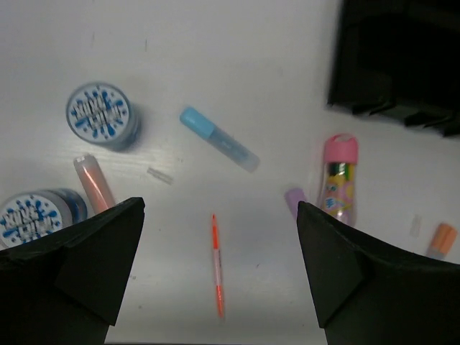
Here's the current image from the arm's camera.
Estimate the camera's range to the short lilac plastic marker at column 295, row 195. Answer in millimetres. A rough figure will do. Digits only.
377
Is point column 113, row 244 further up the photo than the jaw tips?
no
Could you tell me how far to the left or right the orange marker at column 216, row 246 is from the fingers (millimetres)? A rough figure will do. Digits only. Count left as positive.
12
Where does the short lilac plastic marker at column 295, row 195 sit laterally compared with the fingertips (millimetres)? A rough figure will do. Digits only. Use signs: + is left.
-92
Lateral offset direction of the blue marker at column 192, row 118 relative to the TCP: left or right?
left
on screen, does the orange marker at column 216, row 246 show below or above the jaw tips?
below
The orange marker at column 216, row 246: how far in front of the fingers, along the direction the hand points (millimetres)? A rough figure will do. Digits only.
82
